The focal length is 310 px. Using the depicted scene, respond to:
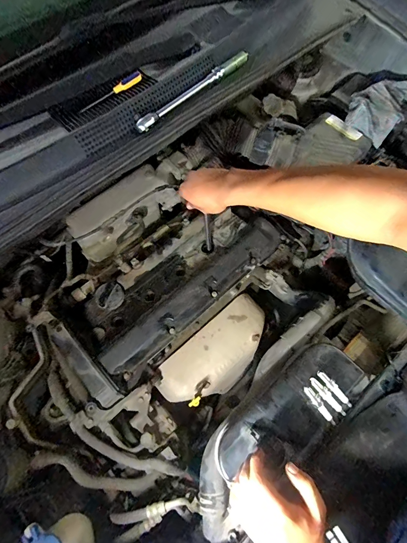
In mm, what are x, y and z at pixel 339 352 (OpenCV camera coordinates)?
(243, 145, 546)

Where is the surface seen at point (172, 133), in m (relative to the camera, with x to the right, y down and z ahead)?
(-0.063, -0.279, 0.617)

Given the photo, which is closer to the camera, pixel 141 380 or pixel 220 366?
pixel 141 380

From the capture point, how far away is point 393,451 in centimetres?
49.2

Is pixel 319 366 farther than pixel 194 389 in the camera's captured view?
No

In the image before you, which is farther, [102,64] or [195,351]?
[195,351]

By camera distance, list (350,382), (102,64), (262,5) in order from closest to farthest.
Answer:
(350,382) < (102,64) < (262,5)

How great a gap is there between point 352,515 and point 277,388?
0.721 ft

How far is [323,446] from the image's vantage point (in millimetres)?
486

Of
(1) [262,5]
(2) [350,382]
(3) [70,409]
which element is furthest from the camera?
(1) [262,5]

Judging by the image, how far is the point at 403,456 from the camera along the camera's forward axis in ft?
1.615

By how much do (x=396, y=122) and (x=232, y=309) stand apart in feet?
2.098

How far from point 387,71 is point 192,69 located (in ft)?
1.880

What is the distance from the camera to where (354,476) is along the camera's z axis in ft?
1.584

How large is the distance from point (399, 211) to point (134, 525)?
682mm

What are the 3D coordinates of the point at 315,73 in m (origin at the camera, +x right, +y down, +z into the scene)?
(0.315, -0.556, 0.859)

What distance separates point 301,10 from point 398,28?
0.248 m

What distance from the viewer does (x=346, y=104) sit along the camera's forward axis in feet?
2.748

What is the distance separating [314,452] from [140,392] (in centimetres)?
35.0

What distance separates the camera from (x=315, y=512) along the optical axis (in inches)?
15.40

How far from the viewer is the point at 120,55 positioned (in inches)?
22.93

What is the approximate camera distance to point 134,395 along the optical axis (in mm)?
640

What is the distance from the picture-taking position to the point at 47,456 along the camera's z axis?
1.913 feet
